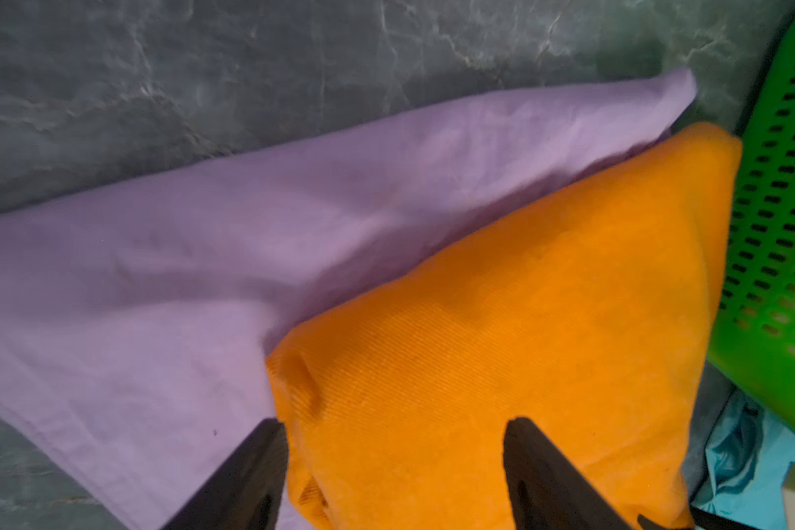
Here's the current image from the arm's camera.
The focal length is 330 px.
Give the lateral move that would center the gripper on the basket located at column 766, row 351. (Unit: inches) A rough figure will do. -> right by 8 inches
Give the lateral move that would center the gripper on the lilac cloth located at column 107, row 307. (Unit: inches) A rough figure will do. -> left by 4 inches
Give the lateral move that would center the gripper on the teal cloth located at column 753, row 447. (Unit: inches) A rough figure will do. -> right by 13 inches
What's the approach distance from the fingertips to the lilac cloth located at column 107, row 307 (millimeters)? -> 27 millimeters
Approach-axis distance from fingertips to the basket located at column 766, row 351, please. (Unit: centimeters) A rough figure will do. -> 7 centimeters
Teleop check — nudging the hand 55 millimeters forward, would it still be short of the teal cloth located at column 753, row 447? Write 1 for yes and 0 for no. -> 1
